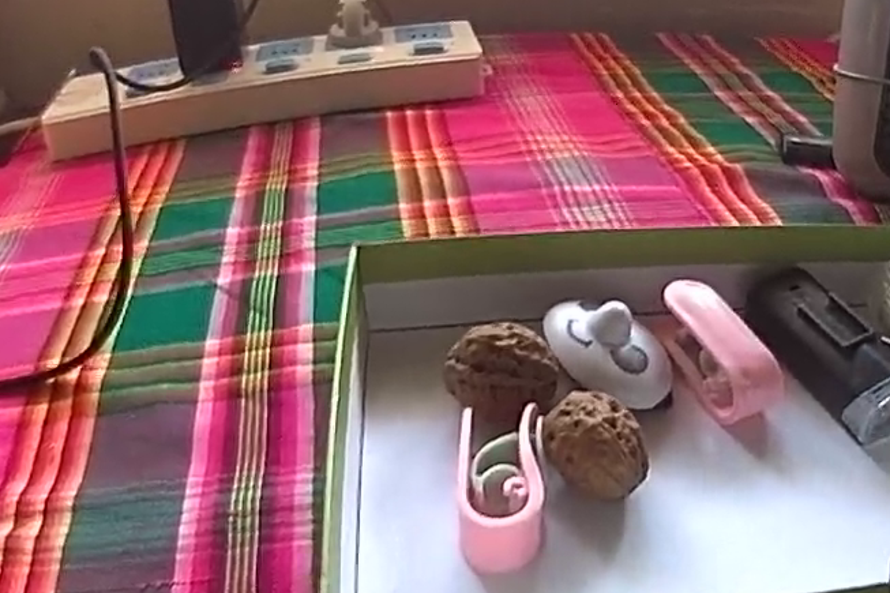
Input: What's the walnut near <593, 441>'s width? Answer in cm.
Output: About 2.9 centimetres
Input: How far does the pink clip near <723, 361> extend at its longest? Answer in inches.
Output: About 1.8 inches
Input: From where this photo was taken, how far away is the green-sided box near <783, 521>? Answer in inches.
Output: About 8.8 inches
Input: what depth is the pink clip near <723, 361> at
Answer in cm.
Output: About 23.9 centimetres
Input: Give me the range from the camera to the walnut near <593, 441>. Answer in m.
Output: About 0.209 metres
